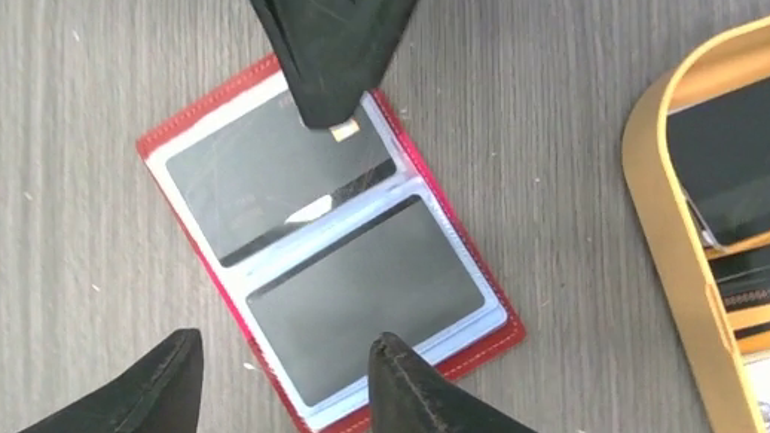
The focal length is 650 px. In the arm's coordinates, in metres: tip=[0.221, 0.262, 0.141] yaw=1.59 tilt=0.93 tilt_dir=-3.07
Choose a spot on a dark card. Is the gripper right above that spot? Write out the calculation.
Dark card: pixel (387, 281)
Spot straight below the gripper: (306, 327)
Error right in the image ≈ 0.033 m
Error up in the image ≈ 0.018 m
Image right, in the arm's axes = (cos(yaw), sin(yaw)) = (cos(1.59), sin(1.59)) = (-0.019, 1.000)
Image up, in the arm's axes = (-sin(yaw), cos(yaw)) = (-1.000, -0.019)
Move = error right * image right + error up * image up = 0.033 * (-0.019, 1.000) + 0.018 * (-1.000, -0.019) = (-0.019, 0.033) m
Target = tip + move = (0.221, 0.262) + (-0.019, 0.033) = (0.202, 0.295) m
Distance to move = sqrt((-0.019)^2 + 0.033^2) = 0.038 m
Lined up (within 0.02 m)? 0.038 >= 0.02, so no
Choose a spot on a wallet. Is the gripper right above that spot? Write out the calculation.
Wallet: pixel (330, 241)
Spot straight below the gripper: (306, 327)
Error right in the image ≈ 0.010 m
Error up in the image ≈ 0.036 m
Image right, in the arm's axes = (cos(yaw), sin(yaw)) = (cos(1.59), sin(1.59)) = (-0.019, 1.000)
Image up, in the arm's axes = (-sin(yaw), cos(yaw)) = (-1.000, -0.019)
Move = error right * image right + error up * image up = 0.010 * (-0.019, 1.000) + 0.036 * (-1.000, -0.019) = (-0.036, 0.009) m
Target = tip + move = (0.221, 0.262) + (-0.036, 0.009) = (0.185, 0.271) m
Distance to move = sqrt((-0.036)^2 + 0.009^2) = 0.037 m
Lined up (within 0.02 m)? 0.037 >= 0.02, so no
